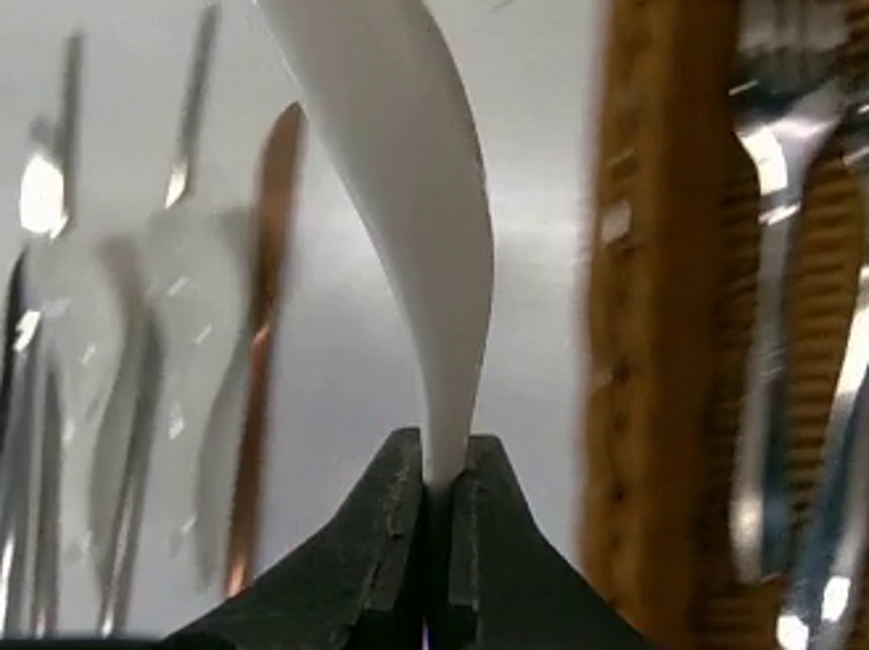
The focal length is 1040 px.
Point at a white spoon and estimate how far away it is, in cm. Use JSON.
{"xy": [363, 43], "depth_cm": 11.5}
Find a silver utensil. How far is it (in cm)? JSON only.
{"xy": [785, 93], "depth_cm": 26.1}
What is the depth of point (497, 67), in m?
0.311
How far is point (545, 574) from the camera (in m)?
0.092
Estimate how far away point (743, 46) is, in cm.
26.3
